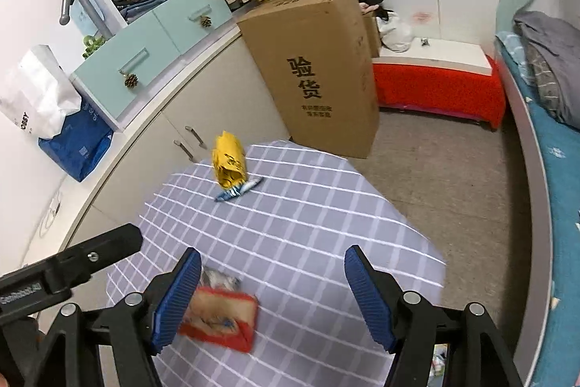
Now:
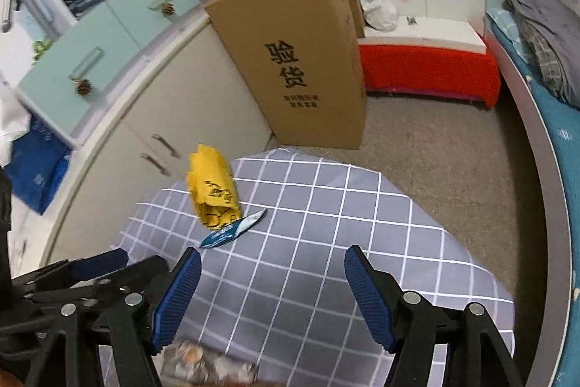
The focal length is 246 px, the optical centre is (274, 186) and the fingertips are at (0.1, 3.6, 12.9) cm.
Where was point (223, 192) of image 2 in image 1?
[236, 162]
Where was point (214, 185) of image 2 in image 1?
[230, 157]
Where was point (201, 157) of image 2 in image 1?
[224, 139]
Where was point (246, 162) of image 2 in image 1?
[256, 147]
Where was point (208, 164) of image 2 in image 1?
[229, 144]
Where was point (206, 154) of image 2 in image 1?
[228, 138]
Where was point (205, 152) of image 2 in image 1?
[227, 136]
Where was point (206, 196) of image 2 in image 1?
[224, 163]
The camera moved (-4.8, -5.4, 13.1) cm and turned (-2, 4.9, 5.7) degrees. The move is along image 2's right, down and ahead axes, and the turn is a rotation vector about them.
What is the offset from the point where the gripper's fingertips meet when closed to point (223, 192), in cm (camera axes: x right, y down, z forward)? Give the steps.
In image 1: (236, 162)
Lens distortion: small
With the camera's turn undone = (236, 162) rotated by (2, -4.9, -5.7) degrees = (211, 158)
Parallax in y = 158 − 192 = -34 px
Pixels from centre = 158 − 186 = -28 px
Depth = (focal length × move down − pixels from centre × move ahead) / parallax = (246 × (-5.4) − (-28) × 13.1) / (-34) = (-1328.4 − (-366.8)) / (-34) = -961.6 / (-34) = 28.3 cm
Right of the camera ≈ -6.0 cm
Down from the camera ≈ 0.6 cm
Offset = (right, down, depth) − fingertips = (-6.0, 0.6, 28.3) − (0.1, 3.6, 12.9) = (-6.1, -3.0, 15.4) cm
Is that point where the fingertips would close? no
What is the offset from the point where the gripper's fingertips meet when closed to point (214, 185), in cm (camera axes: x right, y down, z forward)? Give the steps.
In image 1: (230, 157)
Lens distortion: small
With the camera's turn undone = (230, 157) rotated by (2, -4.9, -5.7) degrees = (204, 153)
Parallax in y = 153 − 185 = -32 px
Pixels from centre = 153 − 186 = -33 px
Depth = (focal length × move down − pixels from centre × move ahead) / parallax = (246 × (-5.4) − (-33) × 13.1) / (-32) = (-1328.4 − (-432.3)) / (-32) = -896.1 / (-32) = 28.0 cm
Right of the camera ≈ -7.0 cm
Down from the camera ≈ -0.2 cm
Offset = (right, down, depth) − fingertips = (-7.0, -0.2, 28.0) − (0.1, 3.6, 12.9) = (-7.1, -3.8, 15.1) cm
Is that point where the fingertips would close? no
